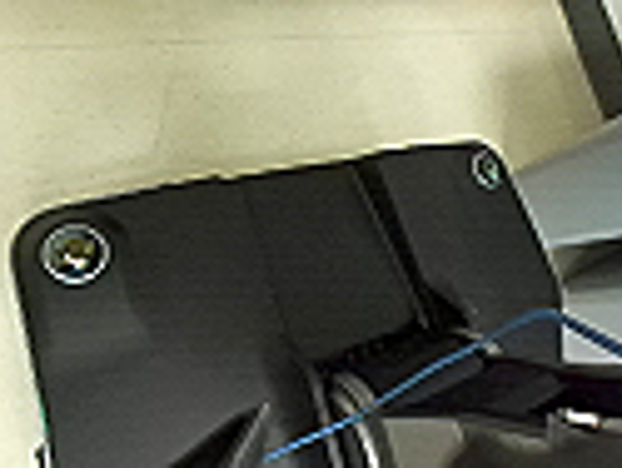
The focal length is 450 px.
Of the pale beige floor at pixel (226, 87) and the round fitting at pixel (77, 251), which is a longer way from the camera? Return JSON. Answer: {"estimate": "pale beige floor"}
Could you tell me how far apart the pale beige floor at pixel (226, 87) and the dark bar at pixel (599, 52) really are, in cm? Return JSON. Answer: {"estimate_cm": 106.3}
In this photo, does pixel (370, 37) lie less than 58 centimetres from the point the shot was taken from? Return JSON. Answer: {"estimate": false}
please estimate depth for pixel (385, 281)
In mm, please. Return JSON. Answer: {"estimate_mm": 571}
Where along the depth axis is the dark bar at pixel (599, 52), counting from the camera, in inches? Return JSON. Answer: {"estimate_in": 48.2}
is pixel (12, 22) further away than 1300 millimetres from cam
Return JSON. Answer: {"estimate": false}
